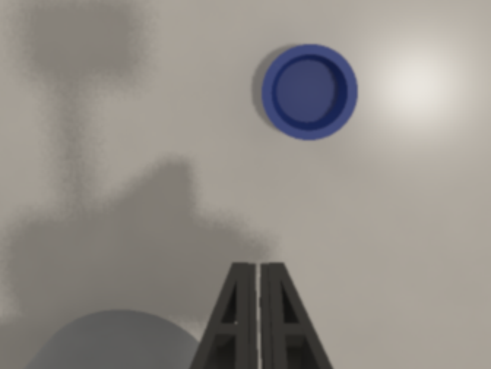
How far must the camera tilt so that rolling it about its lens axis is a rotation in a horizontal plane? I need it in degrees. approx. 14 degrees
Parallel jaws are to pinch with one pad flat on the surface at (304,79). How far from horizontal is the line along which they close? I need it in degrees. approx. 90 degrees
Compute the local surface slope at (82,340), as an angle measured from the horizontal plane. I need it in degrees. approx. 89 degrees
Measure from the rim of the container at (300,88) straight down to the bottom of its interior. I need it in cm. approx. 1.7 centimeters
